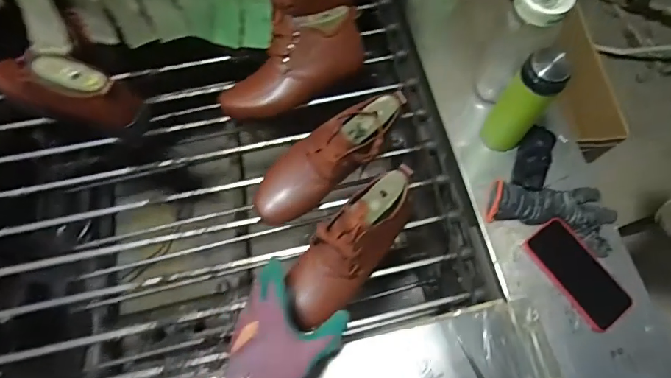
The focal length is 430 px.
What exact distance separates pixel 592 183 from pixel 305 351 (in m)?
1.649

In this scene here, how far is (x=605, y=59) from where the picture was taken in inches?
61.38

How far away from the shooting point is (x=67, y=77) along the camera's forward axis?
25.33 inches

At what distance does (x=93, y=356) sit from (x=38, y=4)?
859mm

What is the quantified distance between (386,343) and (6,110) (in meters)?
0.768

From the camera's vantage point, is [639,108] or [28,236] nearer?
[28,236]

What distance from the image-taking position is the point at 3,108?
0.773 meters

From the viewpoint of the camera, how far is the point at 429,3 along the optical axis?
0.782 m

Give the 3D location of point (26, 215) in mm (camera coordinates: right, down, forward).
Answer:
(-630, 54, 890)

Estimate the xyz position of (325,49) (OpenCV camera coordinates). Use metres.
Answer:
(-0.016, -0.232, 0.705)

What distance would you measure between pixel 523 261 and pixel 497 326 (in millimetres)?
104

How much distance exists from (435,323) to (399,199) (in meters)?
0.184

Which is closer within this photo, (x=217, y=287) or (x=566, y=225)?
(x=566, y=225)

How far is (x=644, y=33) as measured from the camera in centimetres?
151.1

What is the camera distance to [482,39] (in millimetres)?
714

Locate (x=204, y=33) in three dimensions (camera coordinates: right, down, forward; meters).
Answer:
(-0.232, -0.276, 0.761)

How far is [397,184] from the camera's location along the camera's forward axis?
0.614m

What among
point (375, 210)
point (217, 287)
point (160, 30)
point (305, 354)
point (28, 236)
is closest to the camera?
point (305, 354)

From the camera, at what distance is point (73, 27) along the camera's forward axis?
718mm

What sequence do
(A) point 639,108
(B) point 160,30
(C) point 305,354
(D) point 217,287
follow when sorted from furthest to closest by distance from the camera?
(A) point 639,108, (D) point 217,287, (B) point 160,30, (C) point 305,354

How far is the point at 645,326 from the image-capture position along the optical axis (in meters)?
0.602

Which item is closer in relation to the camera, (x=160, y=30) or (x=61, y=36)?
(x=61, y=36)

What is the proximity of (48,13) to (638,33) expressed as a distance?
67.64 inches
